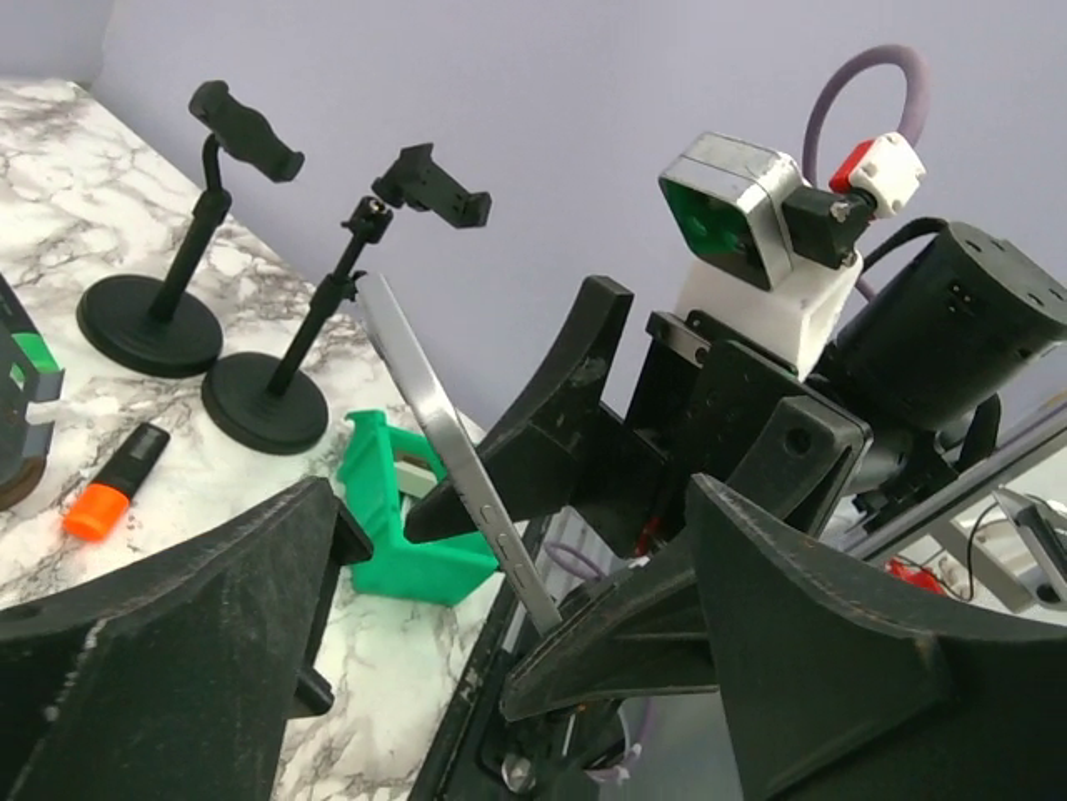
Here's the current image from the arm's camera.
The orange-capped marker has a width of 3 cm.
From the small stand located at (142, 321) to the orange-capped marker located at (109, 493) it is 18 cm.
